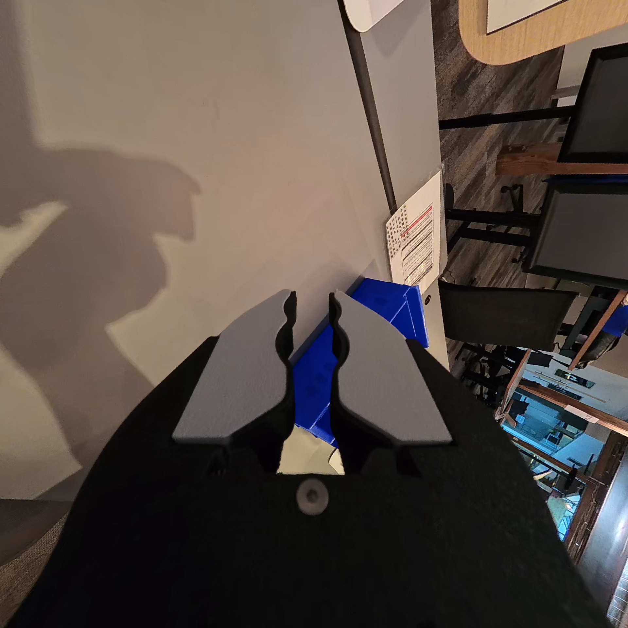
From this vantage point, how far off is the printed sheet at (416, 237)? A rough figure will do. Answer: 57 centimeters
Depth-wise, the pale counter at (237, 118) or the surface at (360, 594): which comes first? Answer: The surface at (360, 594)
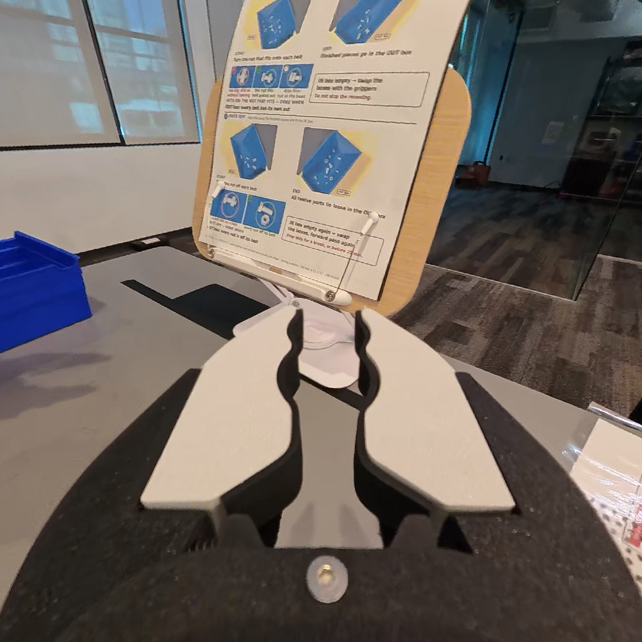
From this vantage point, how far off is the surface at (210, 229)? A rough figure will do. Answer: 48 centimeters
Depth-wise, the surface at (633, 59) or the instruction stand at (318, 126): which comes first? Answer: The instruction stand at (318, 126)
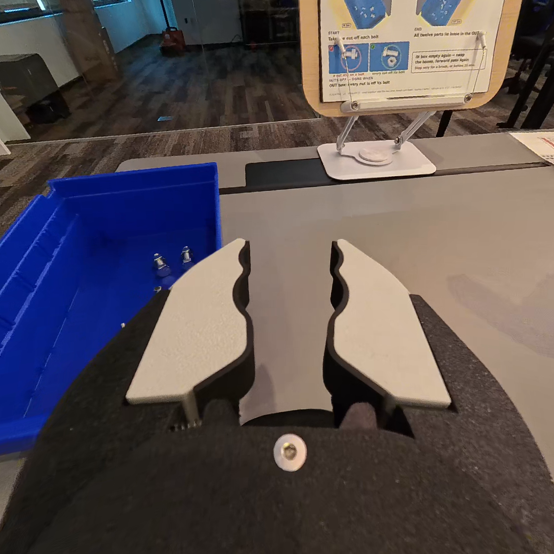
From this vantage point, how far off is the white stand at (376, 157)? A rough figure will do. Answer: 55 centimeters
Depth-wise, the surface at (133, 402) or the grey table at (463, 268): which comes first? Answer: The surface at (133, 402)
